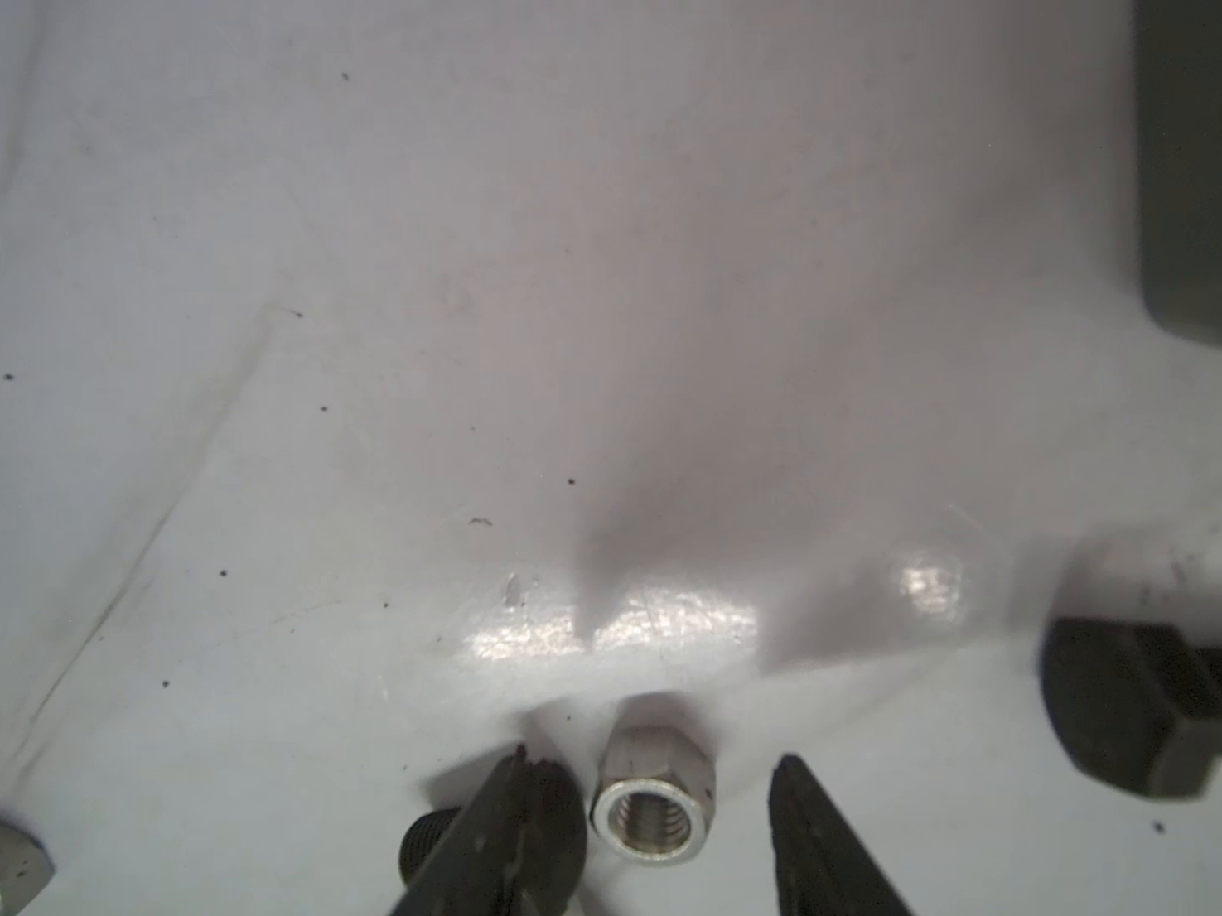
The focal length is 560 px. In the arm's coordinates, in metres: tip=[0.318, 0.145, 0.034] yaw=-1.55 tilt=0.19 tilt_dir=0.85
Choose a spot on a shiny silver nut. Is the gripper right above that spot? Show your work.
Shiny silver nut: pixel (652, 809)
Spot straight below the gripper: (655, 690)
Error right in the picture ≈ 0.001 m
Error up in the picture ≈ -0.023 m
Picture right, in the arm's axes = (cos(yaw), sin(yaw)) = (cos(-1.55), sin(-1.55)) = (0.021, -1.000)
Picture up, in the arm's axes = (-sin(yaw), cos(yaw)) = (1.000, 0.021)
Move = error right * picture right + error up * picture up = 0.001 * (0.021, -1.000) + (-0.023) * (1.000, 0.021) = (-0.023, -0.001) m
New position = tip + move = (0.318, 0.145) + (-0.023, -0.001) = (0.295, 0.144) m
Distance to move = sqrt((-0.023)^2 + (-0.001)^2) = 0.023 m
Lined up (within 0.02 m)? 0.023 >= 0.02, so no
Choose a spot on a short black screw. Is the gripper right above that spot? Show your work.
Short black screw: pixel (1161, 706)
Spot straight below the gripper: (655, 690)
Error right in the picture ≈ 0.075 m
Error up in the picture ≈ 0.023 m (measured parallel to the ground, though from here the point appears below the landing spot)
Picture right, in the arm's axes = (cos(yaw), sin(yaw)) = (cos(-1.55), sin(-1.55)) = (0.021, -1.000)
Picture up, in the arm's axes = (-sin(yaw), cos(yaw)) = (1.000, 0.021)
Move = error right * picture right + error up * picture up = 0.075 * (0.021, -1.000) + 0.023 * (1.000, 0.021) = (0.025, -0.075) m
New position = tip + move = (0.318, 0.145) + (0.025, -0.075) = (0.343, 0.070) m
Distance to move = sqrt(0.025^2 + (-0.075)^2) = 0.079 m
Lined up (within 0.02 m)? 0.079 >= 0.02, so no
